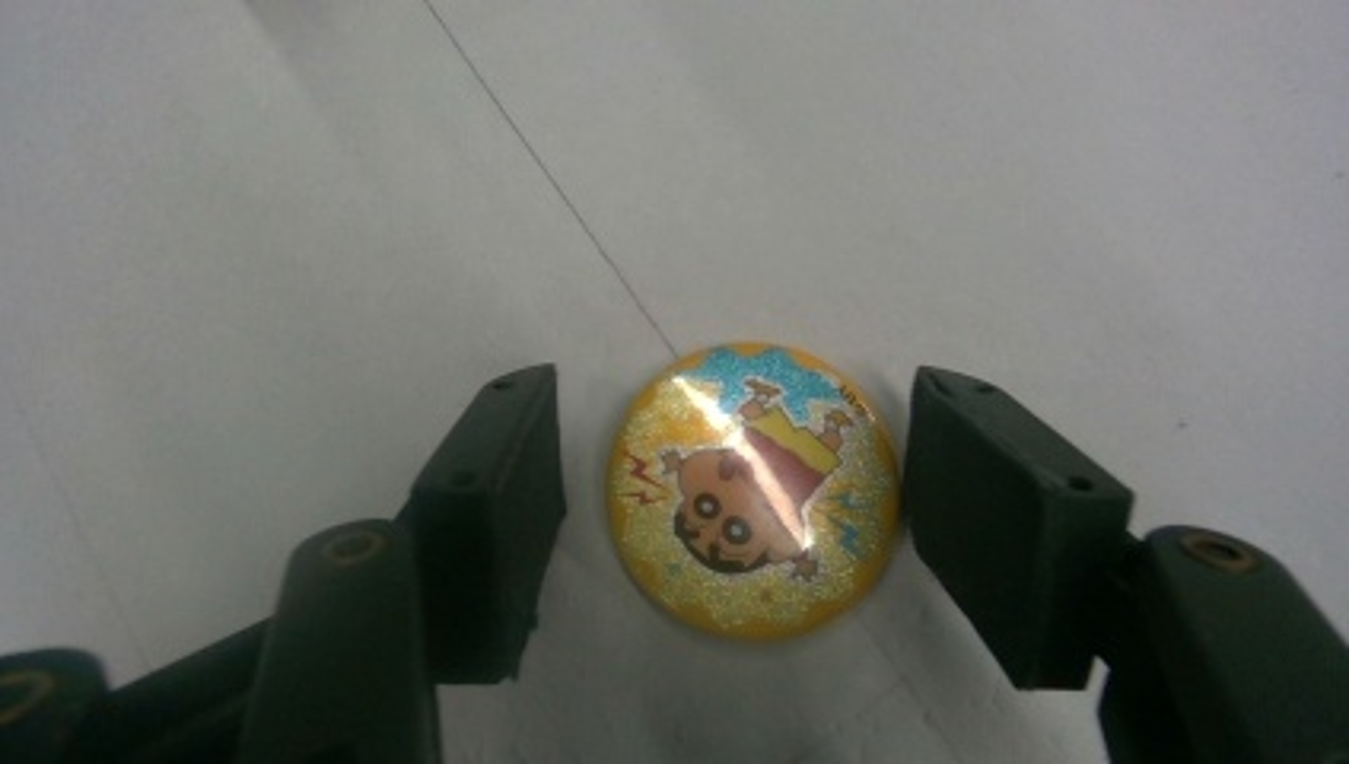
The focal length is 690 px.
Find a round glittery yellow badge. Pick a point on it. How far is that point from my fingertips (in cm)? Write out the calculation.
Where the fingertips would meet: at (728, 421), depth: about 11.2 cm
Round glittery yellow badge: at (752, 466), depth: about 10.1 cm
Forward = object depth - fingertip depth = 10.1 - 11.2 = -1.1 cm
Right of the fingertips: about 0.3 cm
Down from the fingertips: about 0.6 cm
Total distance = sqrt(forward^2 + right^2 + down^2) = sqrt((-1.1)^2 + 0.3^2 + 0.6^2) = 1.3 cm
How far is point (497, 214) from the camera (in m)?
0.117
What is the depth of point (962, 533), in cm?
7.9
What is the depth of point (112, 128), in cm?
12.1
